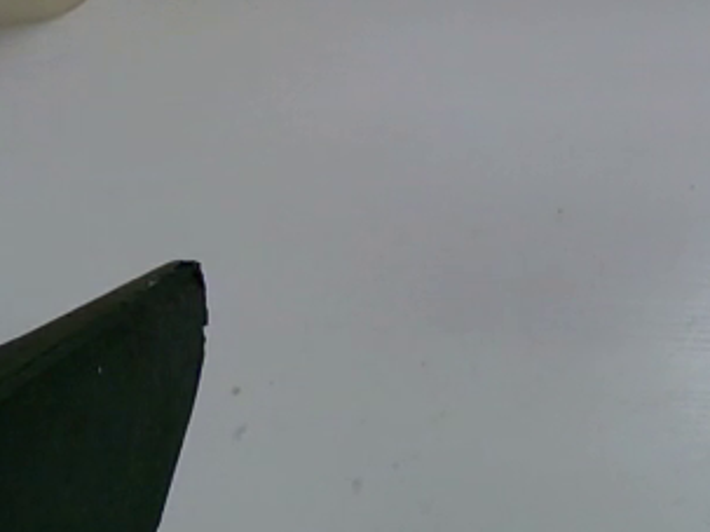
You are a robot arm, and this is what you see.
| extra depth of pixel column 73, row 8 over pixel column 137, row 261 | 140 millimeters |
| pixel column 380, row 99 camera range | 686 millimeters |
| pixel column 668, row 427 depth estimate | 521 millimeters |
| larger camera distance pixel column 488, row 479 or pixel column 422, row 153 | Pixel column 422, row 153 |
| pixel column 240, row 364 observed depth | 642 millimeters |
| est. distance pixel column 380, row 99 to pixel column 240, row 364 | 213 millimeters |
